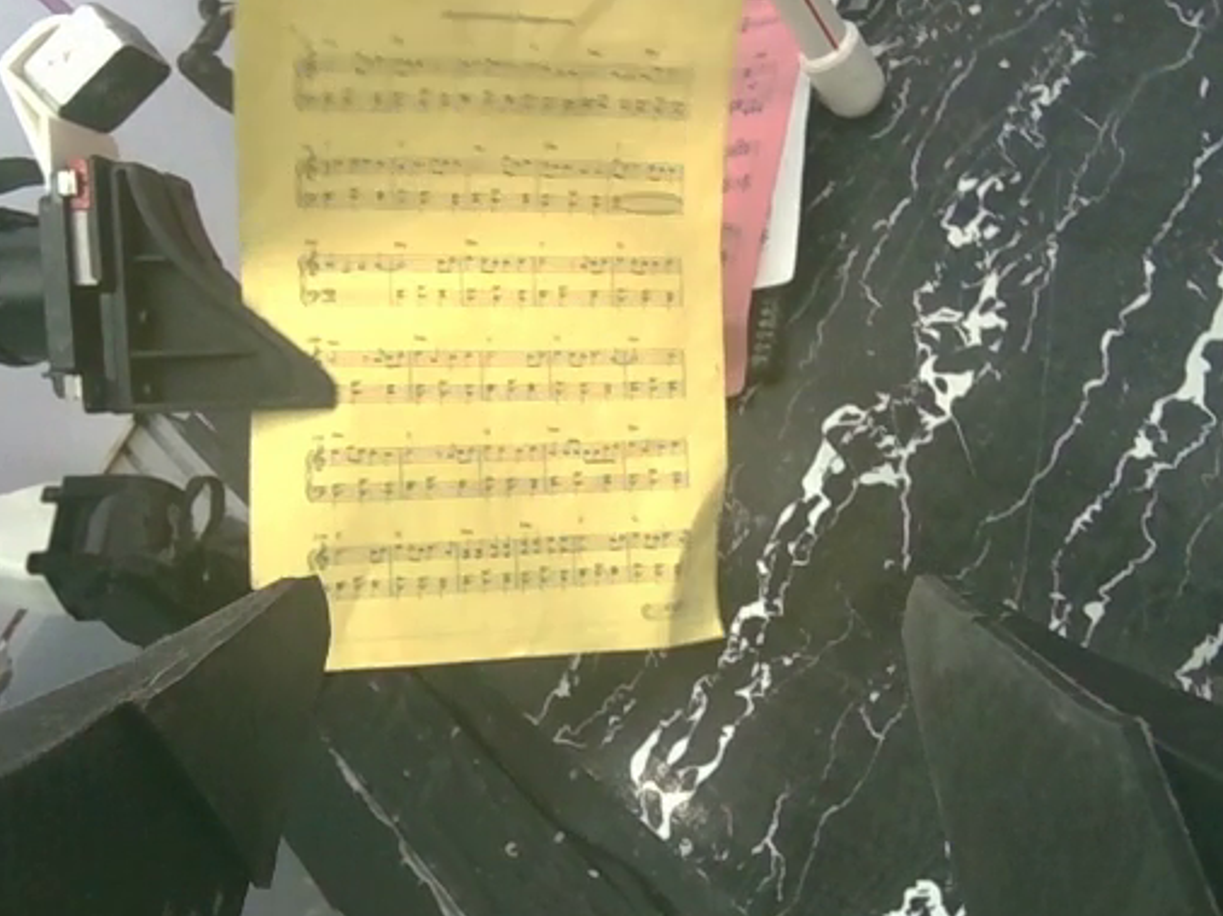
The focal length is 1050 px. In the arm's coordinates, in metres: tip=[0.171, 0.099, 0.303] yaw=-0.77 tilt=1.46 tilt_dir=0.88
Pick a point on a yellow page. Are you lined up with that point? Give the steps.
Yellow page: pixel (479, 102)
Spot straight below the gripper: (1099, 893)
Offset right in the picture ≈ -0.139 m
Offset up in the picture ≈ 0.308 m
Picture right, in the arm's axes = (cos(yaw), sin(yaw)) = (cos(-0.77), sin(-0.77)) = (0.718, -0.696)
Picture up, in the arm's axes = (-sin(yaw), cos(yaw)) = (0.696, 0.718)
Move = offset right × picture right + offset up × picture up = -0.139 × (0.718, -0.696) + 0.308 × (0.696, 0.718) = (0.115, 0.318) m
Target = tip + move = (0.171, 0.099) + (0.115, 0.318) = (0.286, 0.417) m
Distance to move = √(0.115² + 0.318²) = 0.338 m
Lined up (within 0.02 m)? 0.338 ≥ 0.02, so no
